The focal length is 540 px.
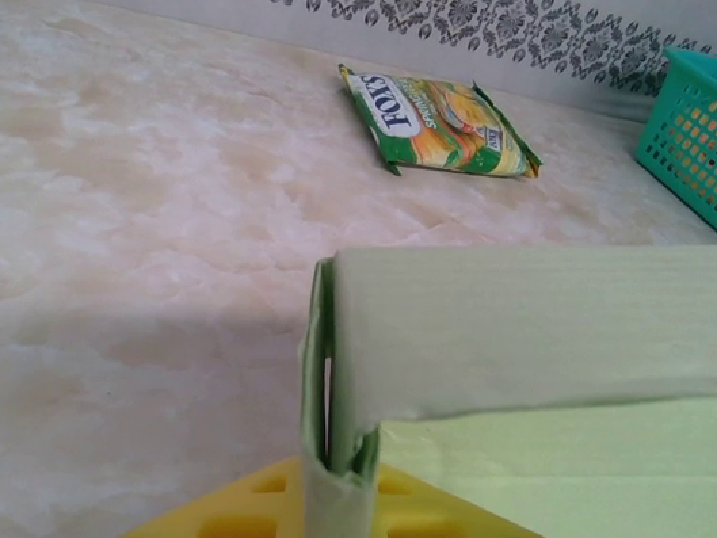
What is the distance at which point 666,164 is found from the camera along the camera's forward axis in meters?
0.570

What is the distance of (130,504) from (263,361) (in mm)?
84

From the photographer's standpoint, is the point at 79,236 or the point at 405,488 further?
the point at 79,236

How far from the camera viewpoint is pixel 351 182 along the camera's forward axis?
37.9 centimetres

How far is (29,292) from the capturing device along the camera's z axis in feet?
0.739

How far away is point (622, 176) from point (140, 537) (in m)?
0.591

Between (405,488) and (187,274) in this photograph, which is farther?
(187,274)

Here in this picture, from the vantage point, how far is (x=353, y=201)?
362 millimetres

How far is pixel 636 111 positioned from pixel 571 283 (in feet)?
2.412

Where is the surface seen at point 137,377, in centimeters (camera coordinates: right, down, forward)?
(-9.2, 4.5, 21.5)

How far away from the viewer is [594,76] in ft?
2.119

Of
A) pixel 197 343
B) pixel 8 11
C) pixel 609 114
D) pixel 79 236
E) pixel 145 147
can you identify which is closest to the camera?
pixel 197 343

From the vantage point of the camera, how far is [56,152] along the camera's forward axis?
297 millimetres

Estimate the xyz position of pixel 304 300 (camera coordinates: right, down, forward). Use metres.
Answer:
(-0.029, 0.017, 0.279)

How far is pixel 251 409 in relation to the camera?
22.2cm

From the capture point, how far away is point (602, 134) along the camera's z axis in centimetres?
62.8

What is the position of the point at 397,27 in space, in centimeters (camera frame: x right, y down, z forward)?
(3.8, -23.8, 53.9)

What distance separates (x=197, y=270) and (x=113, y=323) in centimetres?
5.3

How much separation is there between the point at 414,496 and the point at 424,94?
1.388ft

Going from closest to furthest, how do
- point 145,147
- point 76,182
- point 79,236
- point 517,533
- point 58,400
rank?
1. point 517,533
2. point 58,400
3. point 79,236
4. point 76,182
5. point 145,147

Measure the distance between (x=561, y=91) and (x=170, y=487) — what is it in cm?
62.3

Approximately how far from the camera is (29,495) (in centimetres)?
16.9

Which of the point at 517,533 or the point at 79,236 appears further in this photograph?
the point at 79,236
